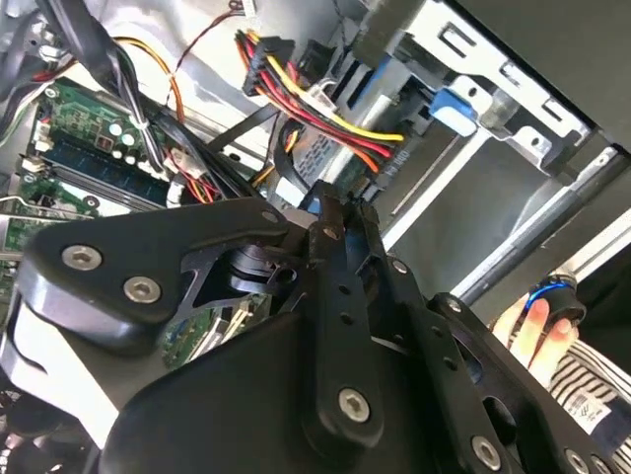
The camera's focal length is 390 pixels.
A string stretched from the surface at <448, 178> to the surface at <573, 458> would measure 10.8 cm.
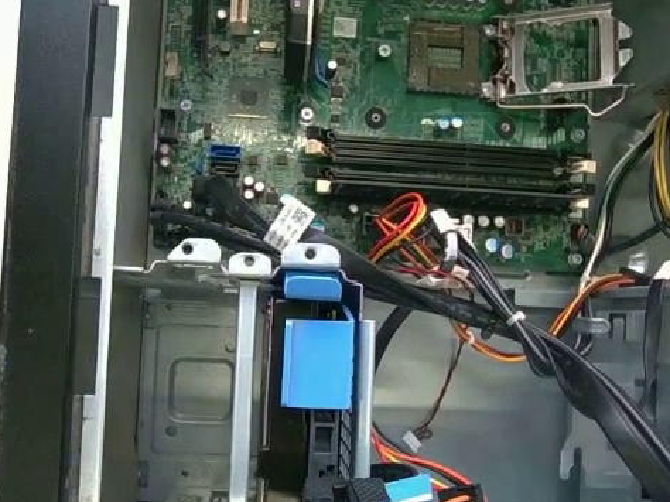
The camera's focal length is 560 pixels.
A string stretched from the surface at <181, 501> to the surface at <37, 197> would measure 19.9 cm.
